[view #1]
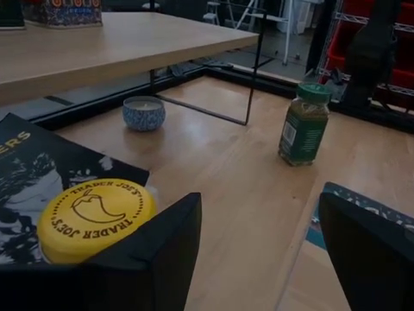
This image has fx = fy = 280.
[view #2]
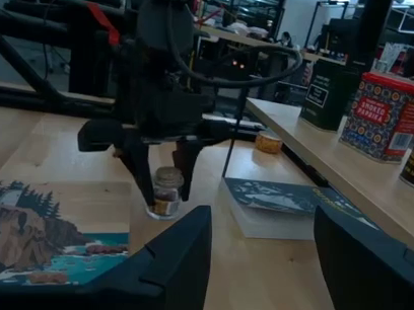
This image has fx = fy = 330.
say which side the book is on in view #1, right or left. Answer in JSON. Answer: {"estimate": "left"}
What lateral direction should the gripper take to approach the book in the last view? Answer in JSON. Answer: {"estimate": "right"}
